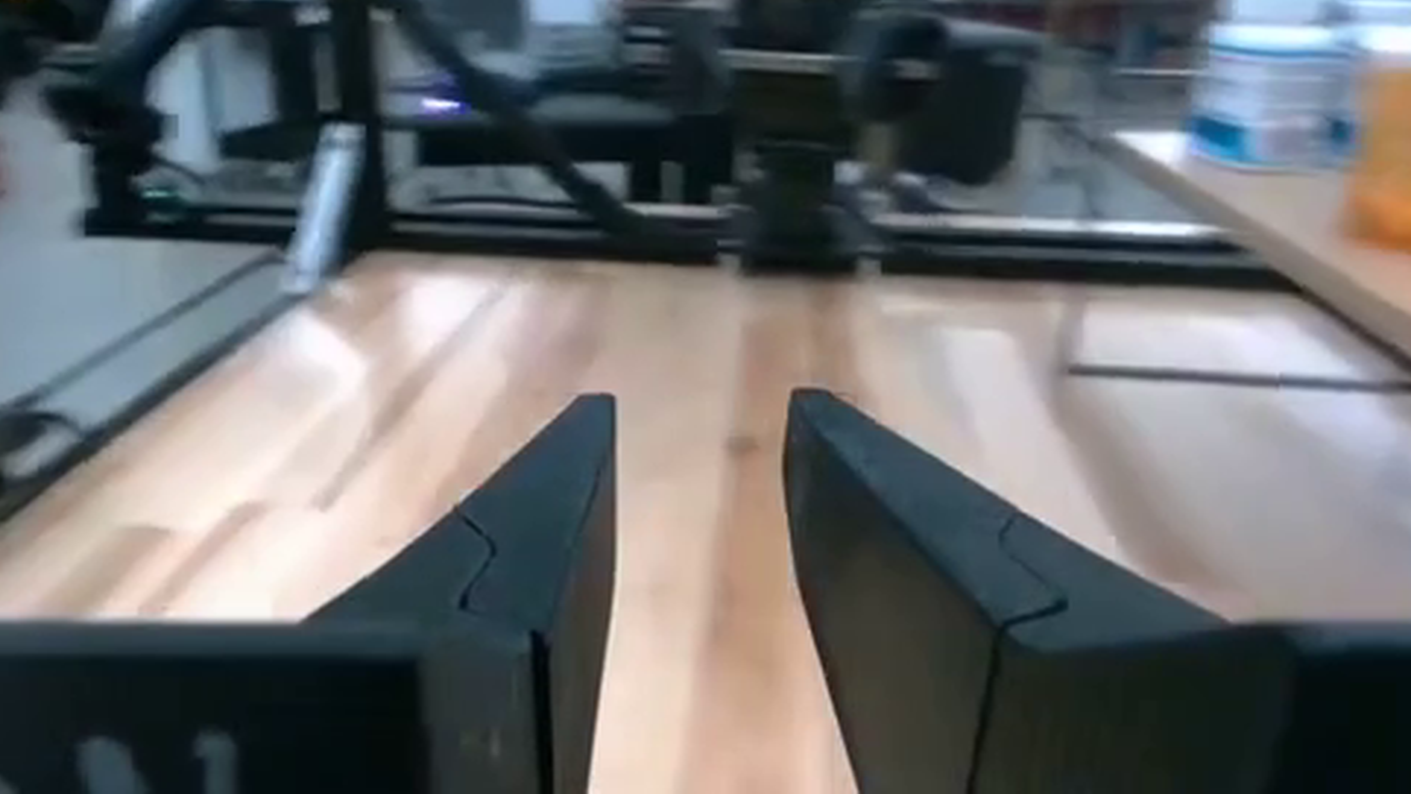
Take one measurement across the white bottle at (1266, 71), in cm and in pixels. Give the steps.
Real size ≈ 5.8 cm
Opposite edges: (1208, 62), (1338, 84)
Size in pixels = √((1338 − 1208)² + (84 − 62)²) = 132 px
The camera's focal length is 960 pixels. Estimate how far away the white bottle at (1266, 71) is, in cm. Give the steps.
Distance from the camera = focal length × real size / size in pixels = 960 × 5.8 / 132 = 42.2 cm
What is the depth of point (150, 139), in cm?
88.1
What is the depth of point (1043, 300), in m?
0.687
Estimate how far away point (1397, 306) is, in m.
0.276
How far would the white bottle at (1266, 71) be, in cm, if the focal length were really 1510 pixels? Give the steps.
Distance from the camera = focal length × real size / size in pixels = 1510 × 5.8 / 132 = 66.3 cm
